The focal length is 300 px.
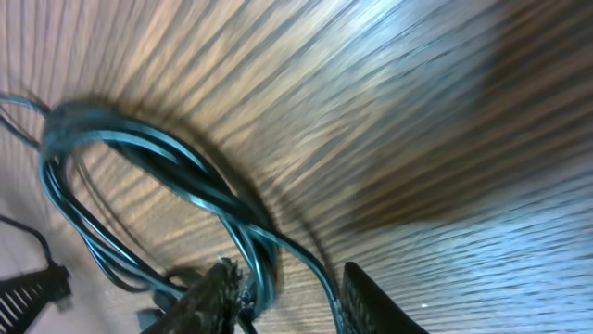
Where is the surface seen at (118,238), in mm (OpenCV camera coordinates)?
(-123, 51, 209)

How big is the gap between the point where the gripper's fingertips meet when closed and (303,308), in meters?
0.060

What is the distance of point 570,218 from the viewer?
0.075m

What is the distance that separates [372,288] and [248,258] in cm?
7.2

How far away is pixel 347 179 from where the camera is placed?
10.0 cm

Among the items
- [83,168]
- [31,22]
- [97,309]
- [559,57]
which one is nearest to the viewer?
[559,57]

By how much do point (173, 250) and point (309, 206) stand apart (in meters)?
0.108

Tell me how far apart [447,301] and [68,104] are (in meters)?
0.201

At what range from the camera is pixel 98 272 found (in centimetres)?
26.2

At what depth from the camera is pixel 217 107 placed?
0.113m

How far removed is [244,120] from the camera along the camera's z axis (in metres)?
0.110

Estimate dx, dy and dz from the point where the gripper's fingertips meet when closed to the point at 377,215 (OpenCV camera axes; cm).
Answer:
(2.8, -1.8, 0.6)

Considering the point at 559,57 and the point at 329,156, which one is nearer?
the point at 559,57

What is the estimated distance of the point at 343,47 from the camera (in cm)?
8.2

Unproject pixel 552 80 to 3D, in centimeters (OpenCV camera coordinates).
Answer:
(5.6, -1.9, 6.5)

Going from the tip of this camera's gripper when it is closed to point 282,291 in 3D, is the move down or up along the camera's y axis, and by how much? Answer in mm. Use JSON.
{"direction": "down", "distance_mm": 26}

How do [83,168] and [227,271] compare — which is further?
[83,168]

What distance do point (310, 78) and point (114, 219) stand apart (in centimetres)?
17.5

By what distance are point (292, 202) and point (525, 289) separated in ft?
0.256

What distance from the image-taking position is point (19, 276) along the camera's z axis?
25.4 centimetres

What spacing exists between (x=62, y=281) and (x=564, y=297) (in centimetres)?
36.1

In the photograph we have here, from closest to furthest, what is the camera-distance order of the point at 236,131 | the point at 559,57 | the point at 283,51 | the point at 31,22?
the point at 559,57
the point at 283,51
the point at 236,131
the point at 31,22

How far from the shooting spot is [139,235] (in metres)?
0.191

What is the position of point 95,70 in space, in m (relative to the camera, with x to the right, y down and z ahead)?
(-0.091, -0.044, 0.137)

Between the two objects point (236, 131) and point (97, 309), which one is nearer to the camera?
point (236, 131)

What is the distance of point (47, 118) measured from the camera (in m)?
0.173

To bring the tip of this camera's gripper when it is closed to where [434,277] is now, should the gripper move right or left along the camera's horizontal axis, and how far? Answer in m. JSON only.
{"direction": "right", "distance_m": 0.048}
